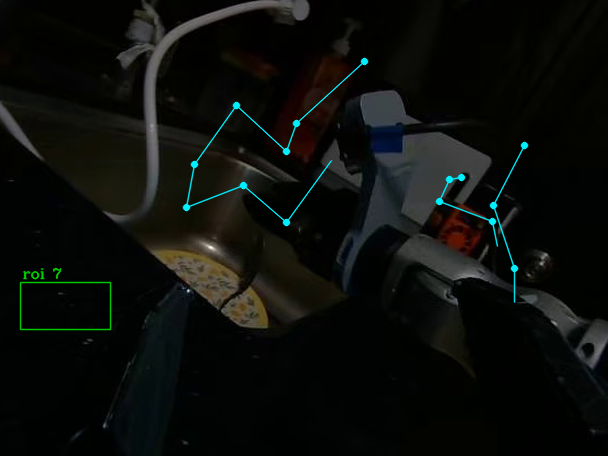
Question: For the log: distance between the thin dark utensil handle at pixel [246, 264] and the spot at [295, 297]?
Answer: around 10.5 centimeters

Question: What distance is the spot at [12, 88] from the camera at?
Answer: around 43.6 centimeters

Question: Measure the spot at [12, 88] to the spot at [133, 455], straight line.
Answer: around 48.7 centimeters

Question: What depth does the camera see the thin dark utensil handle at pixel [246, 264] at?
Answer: around 78.7 centimeters

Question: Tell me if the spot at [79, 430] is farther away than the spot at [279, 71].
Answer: no

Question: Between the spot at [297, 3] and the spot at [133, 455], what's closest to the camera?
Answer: the spot at [133, 455]

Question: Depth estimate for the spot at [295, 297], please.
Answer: around 76.7 centimeters

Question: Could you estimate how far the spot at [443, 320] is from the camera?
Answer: around 26.5 centimeters

